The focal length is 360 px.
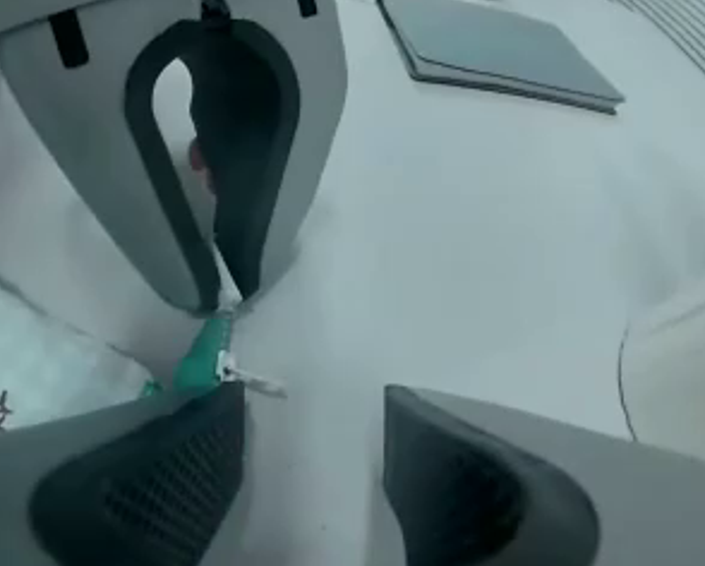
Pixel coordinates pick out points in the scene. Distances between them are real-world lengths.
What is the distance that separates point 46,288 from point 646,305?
0.296m

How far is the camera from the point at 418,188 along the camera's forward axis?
182mm

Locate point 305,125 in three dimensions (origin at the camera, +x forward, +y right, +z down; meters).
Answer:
(0.116, -0.016, -0.054)

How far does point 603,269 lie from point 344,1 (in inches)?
12.18

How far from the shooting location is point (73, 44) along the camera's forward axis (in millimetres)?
68

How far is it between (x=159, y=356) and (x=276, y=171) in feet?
0.257

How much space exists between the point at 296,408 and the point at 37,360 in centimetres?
8.9

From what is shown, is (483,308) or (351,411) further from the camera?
(483,308)

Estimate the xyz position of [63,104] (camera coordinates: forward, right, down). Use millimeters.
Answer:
(74, -81, -47)

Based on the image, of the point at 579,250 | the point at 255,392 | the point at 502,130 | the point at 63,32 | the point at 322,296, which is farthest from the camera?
the point at 502,130

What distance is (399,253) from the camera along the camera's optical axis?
16.2 centimetres

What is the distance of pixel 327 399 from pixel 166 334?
63 millimetres

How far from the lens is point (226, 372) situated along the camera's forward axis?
11.7cm

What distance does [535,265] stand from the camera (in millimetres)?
177

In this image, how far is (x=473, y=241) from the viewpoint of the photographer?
0.574ft

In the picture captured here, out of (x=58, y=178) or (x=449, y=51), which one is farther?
(x=449, y=51)

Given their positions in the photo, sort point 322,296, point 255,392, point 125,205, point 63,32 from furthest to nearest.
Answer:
point 322,296 > point 255,392 > point 125,205 > point 63,32

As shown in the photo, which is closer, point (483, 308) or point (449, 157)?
point (483, 308)

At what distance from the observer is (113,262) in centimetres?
13.1

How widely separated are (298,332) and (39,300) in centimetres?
10.5

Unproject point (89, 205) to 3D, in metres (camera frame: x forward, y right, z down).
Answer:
(0.092, -0.080, -0.021)

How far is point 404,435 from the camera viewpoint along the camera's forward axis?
83 millimetres

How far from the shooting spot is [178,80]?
185 mm
